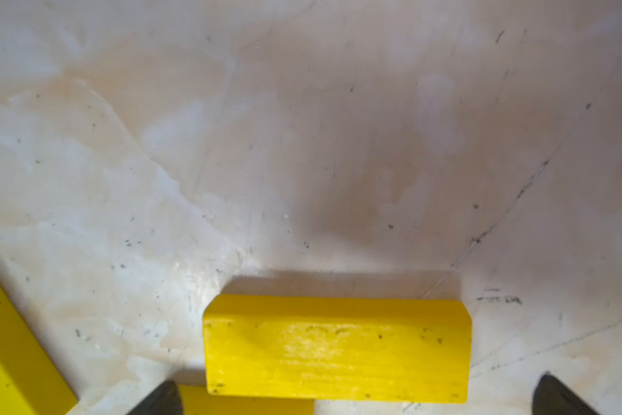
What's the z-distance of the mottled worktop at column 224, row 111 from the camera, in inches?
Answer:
4.8 inches
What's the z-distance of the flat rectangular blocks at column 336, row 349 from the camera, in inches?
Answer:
4.7 inches
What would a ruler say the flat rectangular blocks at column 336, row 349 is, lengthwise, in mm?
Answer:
90 millimetres
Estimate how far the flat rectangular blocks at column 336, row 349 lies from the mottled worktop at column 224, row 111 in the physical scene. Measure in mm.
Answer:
85 millimetres
